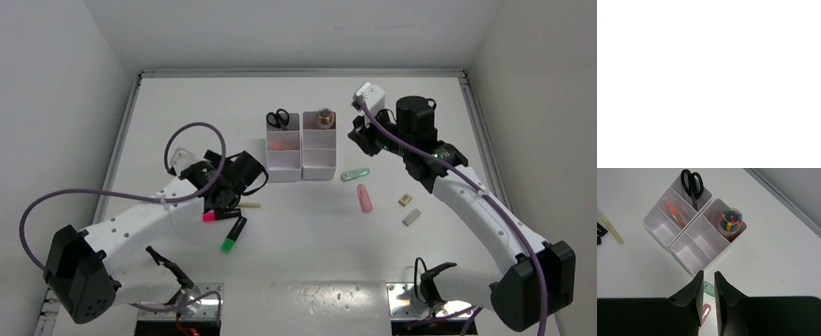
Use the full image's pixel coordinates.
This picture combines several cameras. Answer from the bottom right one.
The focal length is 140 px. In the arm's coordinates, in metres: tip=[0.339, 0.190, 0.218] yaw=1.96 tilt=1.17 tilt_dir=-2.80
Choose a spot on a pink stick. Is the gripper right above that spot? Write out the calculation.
Pink stick: at (678, 215)
Where the gripper would land: (700, 288)
Offset right in the image: about -0.063 m
Offset up in the image: about 0.178 m
Image right, in the arm's axes = (cos(yaw), sin(yaw)) = (cos(1.96), sin(1.96)) = (-0.379, 0.925)
Image up, in the arm's axes = (-sin(yaw), cos(yaw)) = (-0.925, -0.379)
Move = offset right * image right + offset up * image up = -0.063 * (-0.379, 0.925) + 0.178 * (-0.925, -0.379) = (-0.141, -0.126) m
New position = tip + move = (0.339, 0.190) + (-0.141, -0.126) = (0.198, 0.064) m
Distance to move = sqrt((-0.141)^2 + (-0.126)^2) = 0.189 m
Lined up (within 0.02 m)? 0.189 >= 0.02, so no
